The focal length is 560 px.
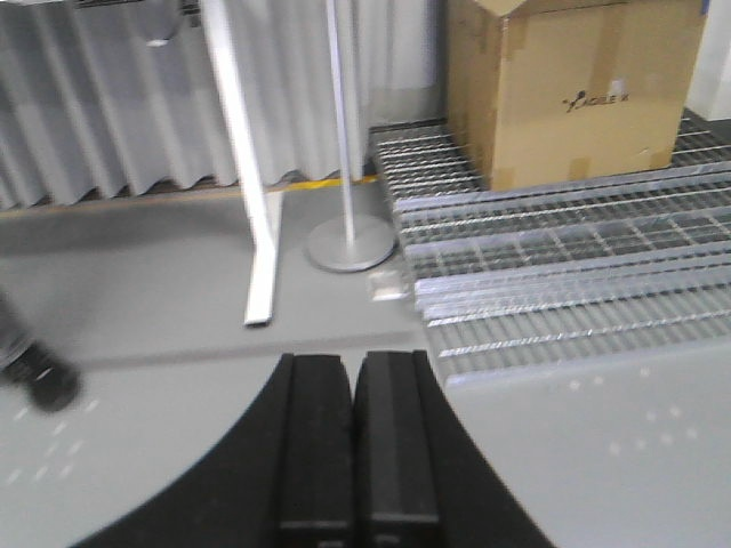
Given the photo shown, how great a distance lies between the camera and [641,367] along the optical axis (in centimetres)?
122.2

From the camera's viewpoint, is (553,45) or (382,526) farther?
(553,45)

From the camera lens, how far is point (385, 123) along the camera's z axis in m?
1.977

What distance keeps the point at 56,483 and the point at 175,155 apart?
1.085 metres

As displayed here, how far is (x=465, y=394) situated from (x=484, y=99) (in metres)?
0.700

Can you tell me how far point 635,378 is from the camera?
3.936 ft

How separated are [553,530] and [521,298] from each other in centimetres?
52.4

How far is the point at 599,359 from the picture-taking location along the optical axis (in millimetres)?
1247

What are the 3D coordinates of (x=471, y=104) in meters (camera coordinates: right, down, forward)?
(0.313, -0.380, 1.493)

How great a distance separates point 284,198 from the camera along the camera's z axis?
1946 mm

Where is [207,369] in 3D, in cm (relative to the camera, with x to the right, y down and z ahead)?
(-33.9, 28.3, 131.8)

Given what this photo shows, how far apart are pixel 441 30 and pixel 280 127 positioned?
600mm

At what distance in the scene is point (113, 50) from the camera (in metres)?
1.670

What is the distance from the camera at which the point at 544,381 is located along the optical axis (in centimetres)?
121.1

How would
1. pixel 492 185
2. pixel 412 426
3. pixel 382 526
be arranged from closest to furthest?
pixel 382 526, pixel 412 426, pixel 492 185

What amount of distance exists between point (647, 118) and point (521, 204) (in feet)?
1.177

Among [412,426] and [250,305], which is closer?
[412,426]

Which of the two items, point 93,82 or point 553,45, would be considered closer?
point 553,45

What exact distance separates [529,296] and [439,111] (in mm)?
866

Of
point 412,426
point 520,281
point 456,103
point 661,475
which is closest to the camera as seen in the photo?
point 412,426

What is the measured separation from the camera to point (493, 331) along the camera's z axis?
1319 mm

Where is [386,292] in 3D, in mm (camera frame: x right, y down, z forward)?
(89, 118, 1481)

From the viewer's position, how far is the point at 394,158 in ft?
5.619
